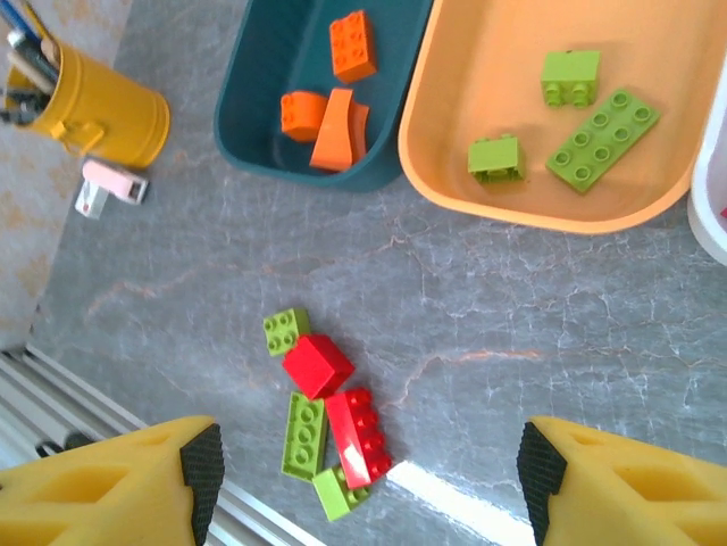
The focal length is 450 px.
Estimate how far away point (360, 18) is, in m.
0.36
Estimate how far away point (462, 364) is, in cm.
31.1
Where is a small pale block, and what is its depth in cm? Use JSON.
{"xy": [91, 199], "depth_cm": 50.6}
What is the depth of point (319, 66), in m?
0.40
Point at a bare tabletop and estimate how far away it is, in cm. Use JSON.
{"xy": [545, 341], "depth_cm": 28.9}
